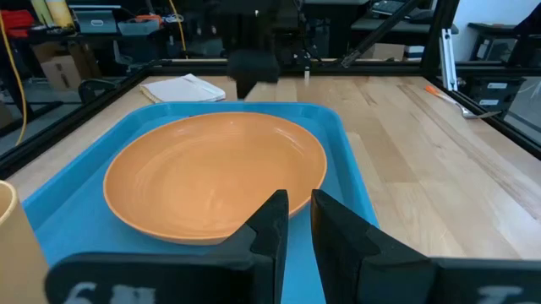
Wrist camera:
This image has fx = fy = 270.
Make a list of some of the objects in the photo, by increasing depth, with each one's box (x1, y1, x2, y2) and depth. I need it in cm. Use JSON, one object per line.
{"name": "beige cup", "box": [0, 181, 48, 304], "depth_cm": 15.8}
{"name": "blue plastic tray", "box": [24, 102, 377, 303], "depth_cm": 29.5}
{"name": "orange oval plate", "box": [104, 112, 327, 245], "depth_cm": 34.3}
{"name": "fork with orange handle", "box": [425, 85, 501, 119], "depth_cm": 50.3}
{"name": "white cloth", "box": [139, 74, 226, 103], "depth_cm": 62.3}
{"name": "black storage box", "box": [459, 77, 526, 113], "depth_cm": 71.8}
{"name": "cardboard box", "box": [361, 43, 404, 61], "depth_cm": 100.5}
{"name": "cardboard box", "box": [0, 100, 14, 128], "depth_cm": 213.6}
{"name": "cardboard box", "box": [32, 42, 64, 63], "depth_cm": 261.5}
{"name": "cardboard box", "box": [41, 55, 82, 90], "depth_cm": 263.4}
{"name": "cardboard box", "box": [68, 44, 101, 79], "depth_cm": 270.6}

